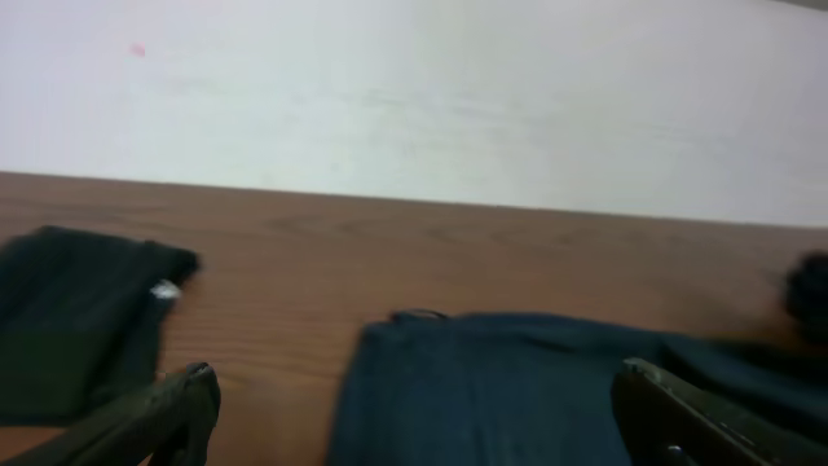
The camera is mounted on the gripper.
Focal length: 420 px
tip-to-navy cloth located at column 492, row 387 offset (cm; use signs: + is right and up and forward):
+5.7, -17.3, +16.5
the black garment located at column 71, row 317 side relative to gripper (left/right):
left
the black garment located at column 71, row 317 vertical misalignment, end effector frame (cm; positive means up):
-11.1
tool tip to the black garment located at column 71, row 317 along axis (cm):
16.8
